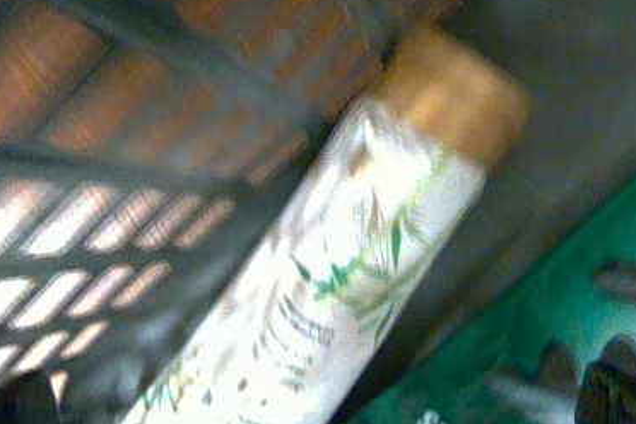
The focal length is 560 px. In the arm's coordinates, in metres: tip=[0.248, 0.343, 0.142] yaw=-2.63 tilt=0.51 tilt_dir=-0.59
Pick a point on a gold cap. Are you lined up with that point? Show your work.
Gold cap: at (453, 91)
Spot straight below the gripper: (383, 307)
Error right in the picture ~ 0.022 m
Error up in the picture ~ 0.066 m
Picture right, in the arm's axes = (cos(yaw), sin(yaw)) = (cos(-2.63), sin(-2.63)) = (-0.872, -0.490)
Picture up, in the arm's axes = (-sin(yaw), cos(yaw)) = (0.490, -0.872)
Move = error right * picture right + error up * picture up = 0.022 * (-0.872, -0.490) + 0.066 * (0.490, -0.872) = (0.013, -0.068) m
Target = tip + move = (0.248, 0.343) + (0.013, -0.068) = (0.261, 0.275) m
Distance to move = sqrt(0.013**2 + (-0.068)**2) = 0.069 m
Lined up (within 0.02 m)? 0.069 >= 0.02, so no
